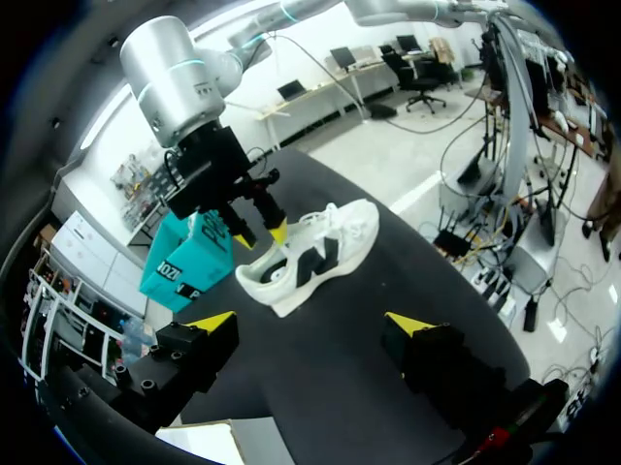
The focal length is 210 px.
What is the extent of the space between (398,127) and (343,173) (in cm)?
107.9

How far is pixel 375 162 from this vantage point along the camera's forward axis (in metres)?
1.879

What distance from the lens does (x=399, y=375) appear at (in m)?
0.224

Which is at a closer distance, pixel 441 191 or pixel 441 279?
pixel 441 279

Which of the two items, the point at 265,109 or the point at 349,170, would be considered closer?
the point at 349,170

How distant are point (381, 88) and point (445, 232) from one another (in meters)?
3.564

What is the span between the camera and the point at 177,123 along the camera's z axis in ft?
0.509

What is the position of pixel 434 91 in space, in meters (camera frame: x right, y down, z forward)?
(2.258, -2.688, 2.521)

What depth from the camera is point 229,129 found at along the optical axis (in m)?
0.216

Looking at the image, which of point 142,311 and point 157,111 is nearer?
point 157,111

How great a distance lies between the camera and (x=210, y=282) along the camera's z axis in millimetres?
517

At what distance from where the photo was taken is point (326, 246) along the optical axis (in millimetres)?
344

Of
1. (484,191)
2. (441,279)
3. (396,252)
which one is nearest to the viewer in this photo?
(441,279)

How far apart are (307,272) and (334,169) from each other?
6.478ft

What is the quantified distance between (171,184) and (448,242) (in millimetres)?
3202

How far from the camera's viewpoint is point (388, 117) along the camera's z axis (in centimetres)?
242.2

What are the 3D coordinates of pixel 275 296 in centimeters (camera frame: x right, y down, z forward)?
(-6.5, 10.6, 35.4)

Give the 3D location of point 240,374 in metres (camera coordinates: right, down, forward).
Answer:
(-0.142, 0.273, 0.325)

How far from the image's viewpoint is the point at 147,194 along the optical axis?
7.955 feet

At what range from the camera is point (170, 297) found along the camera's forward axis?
1.606 ft

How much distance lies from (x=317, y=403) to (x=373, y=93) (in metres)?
4.253

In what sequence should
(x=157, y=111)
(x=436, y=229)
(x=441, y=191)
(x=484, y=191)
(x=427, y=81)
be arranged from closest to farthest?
(x=157, y=111) → (x=484, y=191) → (x=441, y=191) → (x=436, y=229) → (x=427, y=81)

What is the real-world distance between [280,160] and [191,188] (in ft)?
2.472
